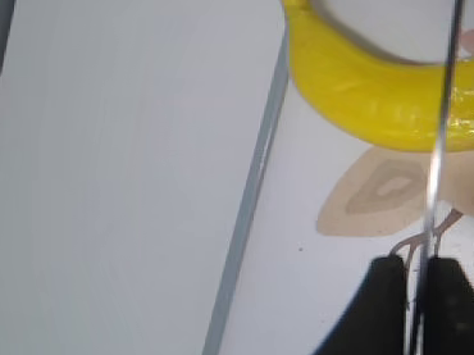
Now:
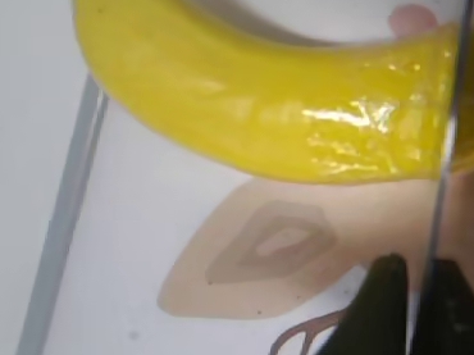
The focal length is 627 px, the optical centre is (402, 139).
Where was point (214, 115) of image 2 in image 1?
[357, 98]
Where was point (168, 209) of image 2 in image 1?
[322, 166]
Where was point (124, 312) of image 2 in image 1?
[294, 233]
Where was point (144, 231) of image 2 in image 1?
[307, 180]
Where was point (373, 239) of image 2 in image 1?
[453, 182]
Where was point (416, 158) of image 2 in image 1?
out of view
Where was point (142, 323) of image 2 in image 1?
[306, 241]
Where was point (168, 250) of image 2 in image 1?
[322, 192]
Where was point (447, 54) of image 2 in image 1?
out of view
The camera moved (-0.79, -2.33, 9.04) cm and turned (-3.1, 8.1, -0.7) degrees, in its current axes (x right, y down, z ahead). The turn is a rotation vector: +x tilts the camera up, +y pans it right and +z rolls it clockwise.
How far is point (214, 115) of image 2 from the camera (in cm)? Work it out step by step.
Same point in image 1: (357, 98)
Lens distortion: small
Without the rotation = (357, 98) rotated by (3.1, -8.1, 0.7) degrees = (267, 61)
Disparity in y = 61 - 115 = -54 px
Pixels from centre = 61 - 139 = -78 px
Depth = (focal length * move down - pixels from centre * move ahead) / disparity = (627 * (-2.33) - (-78) * 9.04) / (-54) = (-1460.91 - (-705.12)) / (-54) = -755.79 / (-54) = 14.0 cm
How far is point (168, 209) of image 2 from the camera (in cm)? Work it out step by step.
Same point in image 1: (322, 166)
Lens distortion: small
Without the rotation = (322, 166) rotated by (3.1, -8.1, 0.7) degrees = (230, 131)
Disparity in y = 131 - 209 = -78 px
Pixels from centre = 131 - 139 = -8 px
Depth = (focal length * move down - pixels from centre * move ahead) / disparity = (627 * (-2.33) - (-8) * 9.04) / (-78) = (-1460.91 - (-72.32)) / (-78) = -1388.59 / (-78) = 17.8 cm
